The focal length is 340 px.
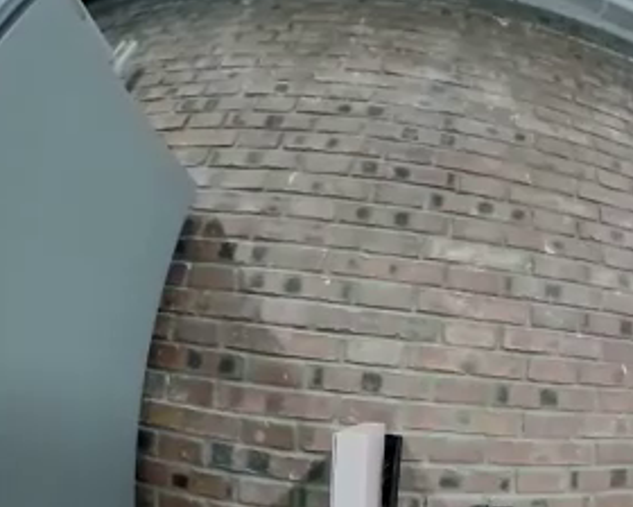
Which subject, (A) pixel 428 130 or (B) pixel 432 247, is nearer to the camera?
(B) pixel 432 247

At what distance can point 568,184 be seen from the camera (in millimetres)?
700

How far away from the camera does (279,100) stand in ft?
3.154

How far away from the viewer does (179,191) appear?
2.465ft

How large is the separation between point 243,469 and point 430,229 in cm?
61.5

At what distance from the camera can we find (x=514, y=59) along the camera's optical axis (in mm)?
908

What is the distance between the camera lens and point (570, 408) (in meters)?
0.496

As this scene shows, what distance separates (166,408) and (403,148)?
761mm

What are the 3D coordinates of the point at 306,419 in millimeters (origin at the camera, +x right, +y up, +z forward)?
(-37, -304, 624)

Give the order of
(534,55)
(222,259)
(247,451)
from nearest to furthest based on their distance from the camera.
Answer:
(247,451)
(222,259)
(534,55)

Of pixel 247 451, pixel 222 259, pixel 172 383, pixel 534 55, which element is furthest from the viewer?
pixel 534 55

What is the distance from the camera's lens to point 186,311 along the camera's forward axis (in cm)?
77.3

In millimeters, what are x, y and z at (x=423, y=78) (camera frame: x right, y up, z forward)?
(252, 492, 913)

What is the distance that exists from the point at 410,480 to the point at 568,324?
18.38 inches

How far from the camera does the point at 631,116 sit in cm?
76.1

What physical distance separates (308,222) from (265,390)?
1.160 ft

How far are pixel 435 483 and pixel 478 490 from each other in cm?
8.6

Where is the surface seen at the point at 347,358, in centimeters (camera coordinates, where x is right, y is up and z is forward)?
(5.0, -19.8, 65.1)

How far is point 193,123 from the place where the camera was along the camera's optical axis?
995mm

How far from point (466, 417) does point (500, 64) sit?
0.993 meters

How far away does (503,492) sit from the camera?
0.471 metres

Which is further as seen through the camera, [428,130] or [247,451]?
[428,130]

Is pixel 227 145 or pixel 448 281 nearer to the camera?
pixel 448 281
